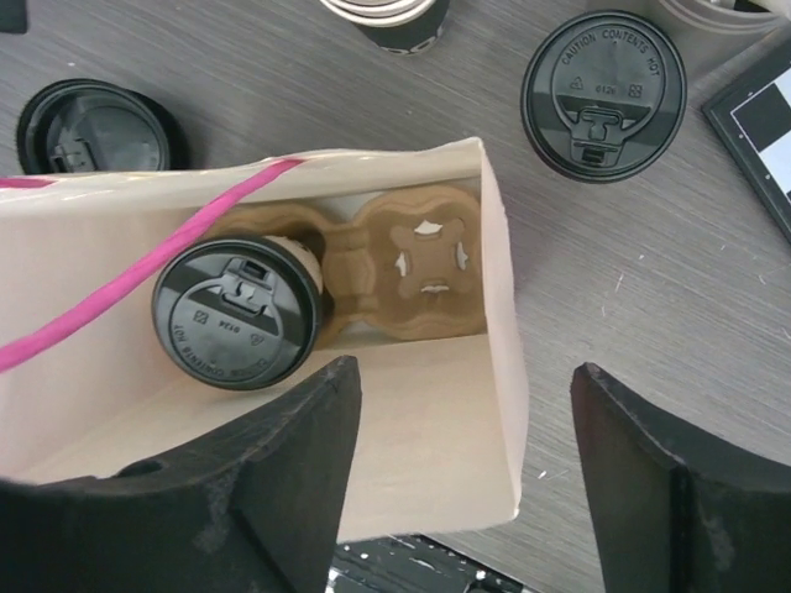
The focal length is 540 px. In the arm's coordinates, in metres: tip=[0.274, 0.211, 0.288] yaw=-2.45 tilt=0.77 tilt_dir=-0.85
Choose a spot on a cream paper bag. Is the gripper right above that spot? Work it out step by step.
Cream paper bag: pixel (98, 407)
Where the gripper would land: (480, 291)
Error right in the image ≈ -0.193 m
Error up in the image ≈ -0.048 m
Image right, in the arm's axes = (cos(yaw), sin(yaw)) = (cos(-2.45), sin(-2.45)) = (-0.770, -0.638)
Image up, in the arm's axes = (-sin(yaw), cos(yaw)) = (0.638, -0.770)
Move = error right × image right + error up × image up = -0.193 × (-0.770, -0.638) + (-0.048) × (0.638, -0.770) = (0.118, 0.160) m
Target = tip + move = (0.274, 0.211) + (0.118, 0.160) = (0.392, 0.371) m
Distance to move = √(0.118² + 0.160²) = 0.199 m
Lined up (within 0.02 m)? 0.199 ≥ 0.02, so no
